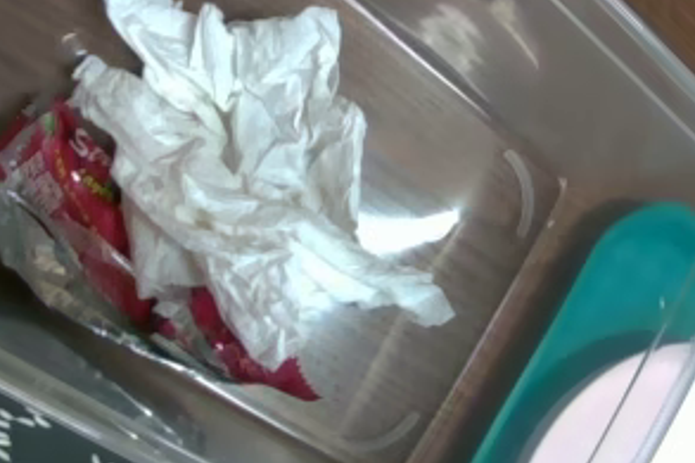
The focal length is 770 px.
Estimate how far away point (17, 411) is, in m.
0.275
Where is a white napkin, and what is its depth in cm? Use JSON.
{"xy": [236, 129], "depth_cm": 26.7}
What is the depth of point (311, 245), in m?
0.259
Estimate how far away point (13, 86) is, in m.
0.269
